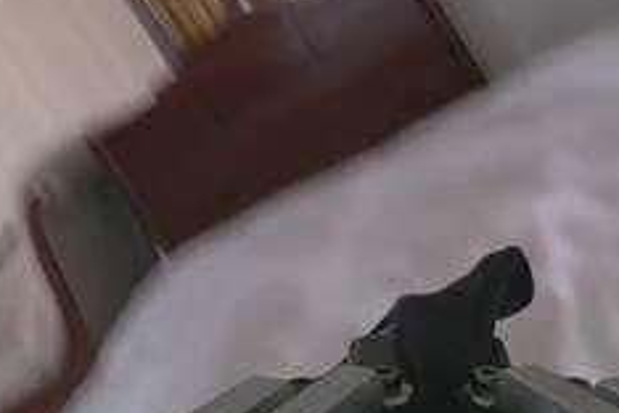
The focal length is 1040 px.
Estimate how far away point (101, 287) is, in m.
3.235
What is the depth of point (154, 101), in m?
3.216
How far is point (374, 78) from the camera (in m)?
3.152
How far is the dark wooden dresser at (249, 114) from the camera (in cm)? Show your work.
True size ≈ 113.9 cm
Edges: (123, 184), (440, 8)
Apparent size = √((440 − 123)² + (184 − 8)²) = 363 px
Depth = focal length × true size ÷ apparent size = 1040 × 113.9 ÷ 363 = 326.3 cm
